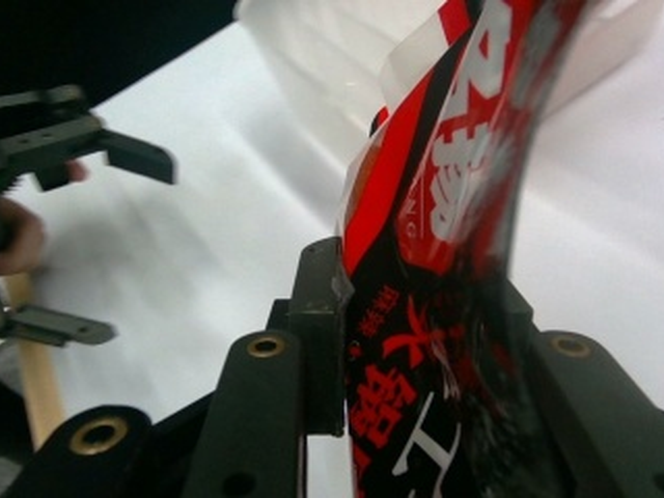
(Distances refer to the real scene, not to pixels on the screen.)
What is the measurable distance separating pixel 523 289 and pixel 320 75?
0.200 m

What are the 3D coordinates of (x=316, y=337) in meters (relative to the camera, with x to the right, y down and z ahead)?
(-0.003, 0.015, 0.078)

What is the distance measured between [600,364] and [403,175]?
0.153ft

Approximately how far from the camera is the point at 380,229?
91 mm

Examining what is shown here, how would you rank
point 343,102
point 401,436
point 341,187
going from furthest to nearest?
point 343,102
point 341,187
point 401,436

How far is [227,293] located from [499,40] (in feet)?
0.752

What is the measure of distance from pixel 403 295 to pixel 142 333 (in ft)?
0.757

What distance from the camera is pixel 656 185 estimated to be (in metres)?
0.230

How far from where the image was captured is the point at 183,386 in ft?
0.809

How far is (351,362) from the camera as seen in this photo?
3.44 inches

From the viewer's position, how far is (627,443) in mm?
51

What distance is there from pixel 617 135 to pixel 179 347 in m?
0.280

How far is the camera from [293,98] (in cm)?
34.8

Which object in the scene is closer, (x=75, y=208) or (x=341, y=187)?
(x=341, y=187)

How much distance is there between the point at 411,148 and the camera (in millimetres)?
86

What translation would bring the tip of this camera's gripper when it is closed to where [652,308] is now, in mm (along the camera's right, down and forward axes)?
(134, 21, 88)

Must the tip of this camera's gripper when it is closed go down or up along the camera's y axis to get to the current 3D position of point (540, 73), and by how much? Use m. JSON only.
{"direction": "up", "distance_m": 0.031}

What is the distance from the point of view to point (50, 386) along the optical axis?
0.892ft

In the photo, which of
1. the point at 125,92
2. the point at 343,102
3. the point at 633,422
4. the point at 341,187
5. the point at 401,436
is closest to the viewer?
the point at 633,422

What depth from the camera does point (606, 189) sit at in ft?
0.777

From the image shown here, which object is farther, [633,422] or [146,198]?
[146,198]

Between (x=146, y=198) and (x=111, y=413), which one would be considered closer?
(x=111, y=413)

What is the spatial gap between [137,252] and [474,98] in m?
0.283

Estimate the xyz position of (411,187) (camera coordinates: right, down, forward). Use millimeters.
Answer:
(15, -12, 85)

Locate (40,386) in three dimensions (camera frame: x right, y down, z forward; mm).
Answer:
(-174, 82, 275)

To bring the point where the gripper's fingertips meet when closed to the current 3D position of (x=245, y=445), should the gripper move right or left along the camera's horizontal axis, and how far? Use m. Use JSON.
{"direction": "left", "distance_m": 0.023}

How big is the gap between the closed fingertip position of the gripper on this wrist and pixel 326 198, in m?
0.180
